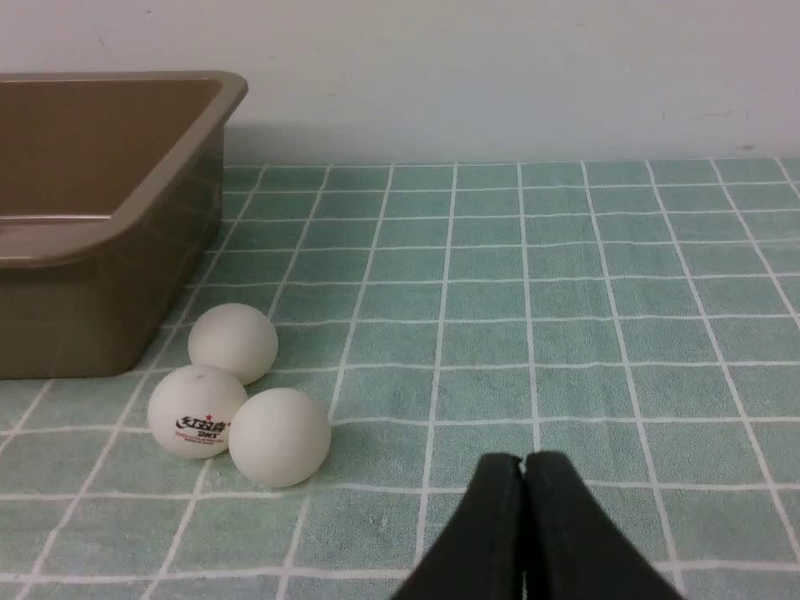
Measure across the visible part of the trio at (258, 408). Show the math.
True size ≈ 7.2 cm
Edges: (189, 365), (327, 452)
Size in pixels = √((327 − 189)² + (452 − 365)²) = 163 px
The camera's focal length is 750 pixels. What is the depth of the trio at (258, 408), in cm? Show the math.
Distance = focal length × true size ÷ size in pixels = 750 × 7.2 ÷ 163 = 33.1 cm
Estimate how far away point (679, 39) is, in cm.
52.4
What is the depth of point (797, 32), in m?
0.52
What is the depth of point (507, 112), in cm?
55.4
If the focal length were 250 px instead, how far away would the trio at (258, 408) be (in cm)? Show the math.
Distance = focal length × true size ÷ size in pixels = 250 × 7.2 ÷ 163 = 11.0 cm
